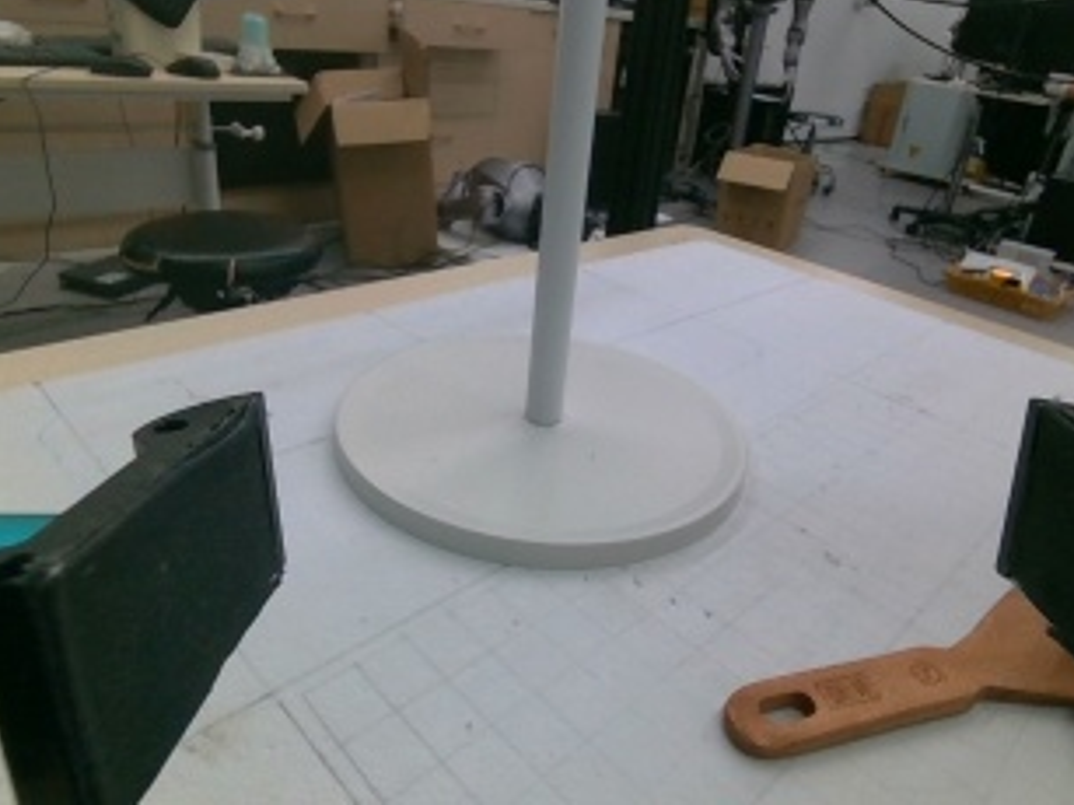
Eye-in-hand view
Q: Which one is deeper in the image, the smooth white stand located at <530, 481> or the brown wooden handle located at <795, 712>?
A: The smooth white stand, it's more distant.
Q: With the gripper opened to 4.3 cm, will the brown wooden handle located at <795, 712> fit between the fingers?
A: Yes.
